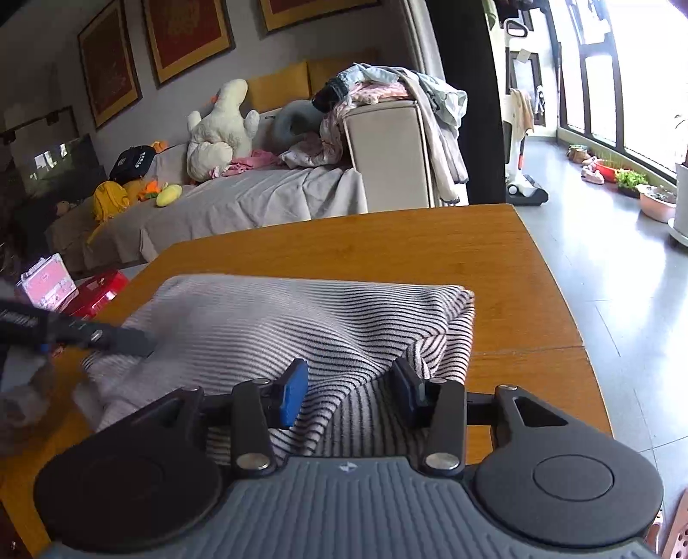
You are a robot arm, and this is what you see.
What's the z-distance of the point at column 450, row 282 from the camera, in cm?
27.2 cm

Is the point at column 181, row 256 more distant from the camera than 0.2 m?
Yes

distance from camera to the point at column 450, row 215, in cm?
38.6 cm

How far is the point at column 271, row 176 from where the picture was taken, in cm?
117.0 cm

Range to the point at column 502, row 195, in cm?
142.3 cm

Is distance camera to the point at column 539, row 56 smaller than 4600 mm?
Yes

